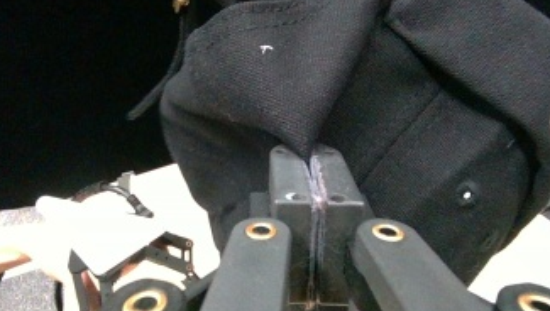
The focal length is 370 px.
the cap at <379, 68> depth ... 11.9 centimetres
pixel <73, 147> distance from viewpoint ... 121.3 centimetres
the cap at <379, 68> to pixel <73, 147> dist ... 130.5 centimetres
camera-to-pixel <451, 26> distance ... 11.2 centimetres
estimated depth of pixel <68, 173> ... 126.3 centimetres
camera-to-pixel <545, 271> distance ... 42.9 centimetres
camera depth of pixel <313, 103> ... 10.2 centimetres
